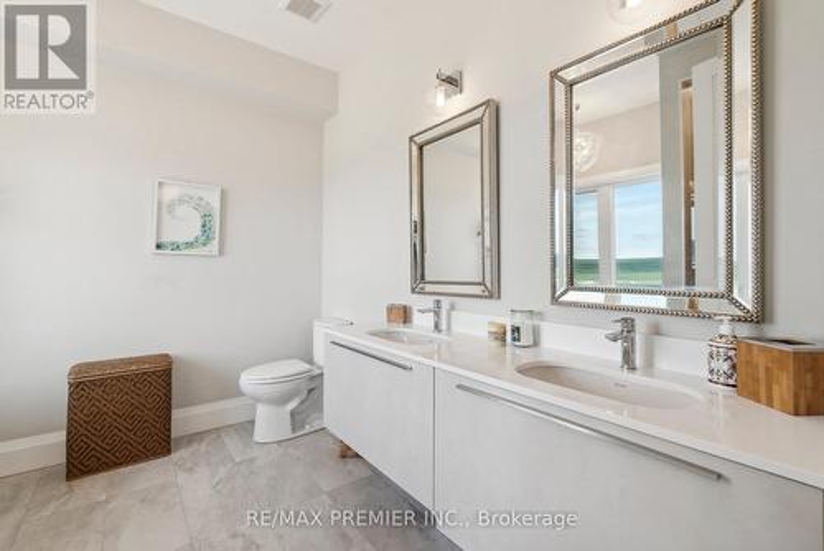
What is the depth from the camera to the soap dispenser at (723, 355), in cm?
97.9
